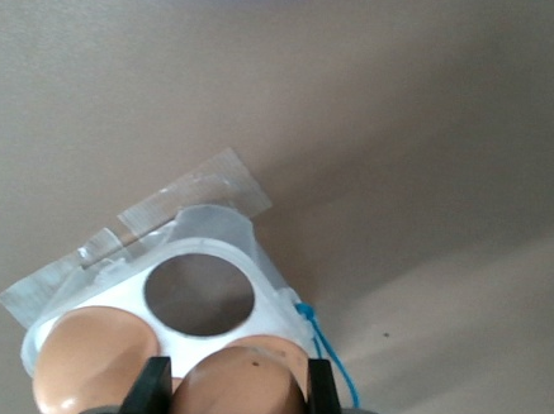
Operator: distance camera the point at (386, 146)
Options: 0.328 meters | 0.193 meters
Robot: 0.193 meters
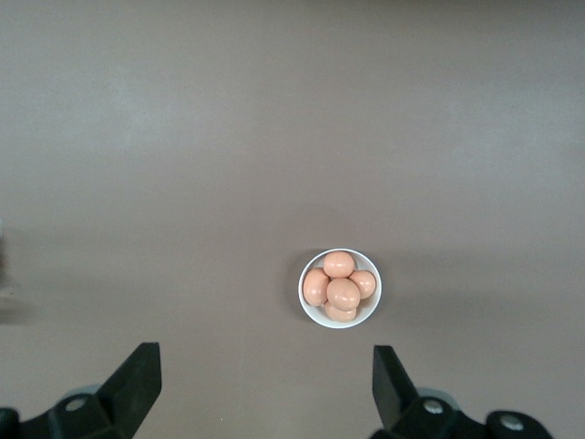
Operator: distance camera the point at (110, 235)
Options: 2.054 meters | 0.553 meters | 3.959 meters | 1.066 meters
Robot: 0.553 meters
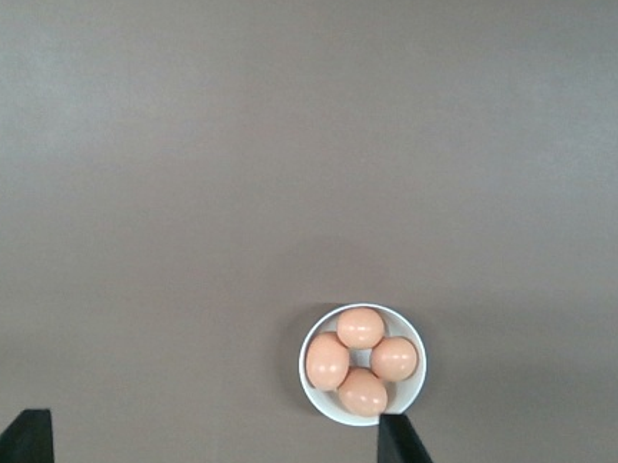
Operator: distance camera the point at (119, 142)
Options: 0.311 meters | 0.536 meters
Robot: 0.536 meters
